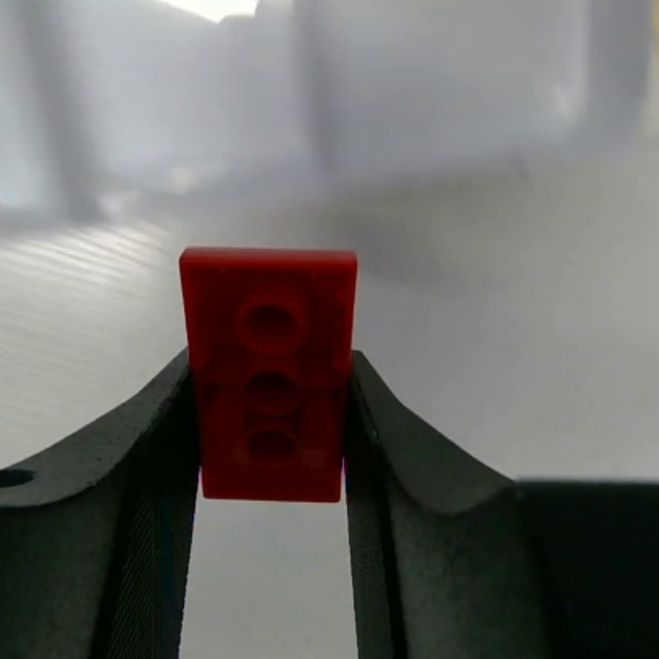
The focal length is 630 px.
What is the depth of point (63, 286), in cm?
22.2
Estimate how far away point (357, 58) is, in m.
0.199
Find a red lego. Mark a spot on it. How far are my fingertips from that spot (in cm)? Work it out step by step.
Where the fingertips would meet: pixel (274, 358), depth: about 14.9 cm
Red lego: pixel (270, 373), depth: about 12.5 cm
Ahead = object depth - fingertip depth = 12.5 - 14.9 = -2.4 cm
Right of the fingertips: about 0.0 cm
Down from the fingertips: about 0.0 cm
Total distance = sqrt(ahead^2 + right^2 + down^2) = sqrt((-2.4)^2 + 0.0^2 + 0.0^2) = 2.4 cm
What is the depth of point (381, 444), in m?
0.089
